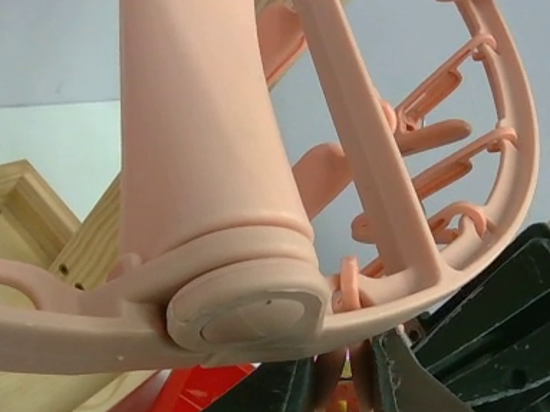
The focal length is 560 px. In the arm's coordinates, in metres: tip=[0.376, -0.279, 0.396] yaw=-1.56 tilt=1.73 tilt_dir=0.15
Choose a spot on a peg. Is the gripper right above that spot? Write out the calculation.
Peg: at (339, 365)
Going straight down, the gripper lands at: (342, 334)
Error right in the image: about -0.007 m
Error up in the image: about -0.020 m
Image right, in the arm's axes = (cos(yaw), sin(yaw)) = (cos(-1.56), sin(-1.56)) = (0.011, -1.000)
Image up, in the arm's axes = (-sin(yaw), cos(yaw)) = (1.000, 0.011)
Move = error right * image right + error up * image up = -0.007 * (0.011, -1.000) + (-0.020) * (1.000, 0.011) = (-0.020, 0.007) m
Goal = tip + move = (0.376, -0.279) + (-0.020, 0.007) = (0.356, -0.272) m
Distance to move = sqrt((-0.020)^2 + 0.007^2) = 0.021 m
Lined up (within 0.02 m)? 0.021 >= 0.02, so no
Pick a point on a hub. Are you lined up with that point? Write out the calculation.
Hub: at (250, 313)
Going straight down, the gripper lands at: (342, 334)
Error right in the image: about -0.041 m
Error up in the image: about -0.044 m, ignoring height (the point only appears above the landing spot because of the viewpoint)
Image right, in the arm's axes = (cos(yaw), sin(yaw)) = (cos(-1.56), sin(-1.56)) = (0.011, -1.000)
Image up, in the arm's axes = (-sin(yaw), cos(yaw)) = (1.000, 0.011)
Move = error right * image right + error up * image up = -0.041 * (0.011, -1.000) + (-0.044) * (1.000, 0.011) = (-0.044, 0.041) m
Goal = tip + move = (0.376, -0.279) + (-0.044, 0.041) = (0.332, -0.238) m
Distance to move = sqrt((-0.044)^2 + 0.041^2) = 0.060 m
Lined up (within 0.02 m)? 0.060 >= 0.02, so no
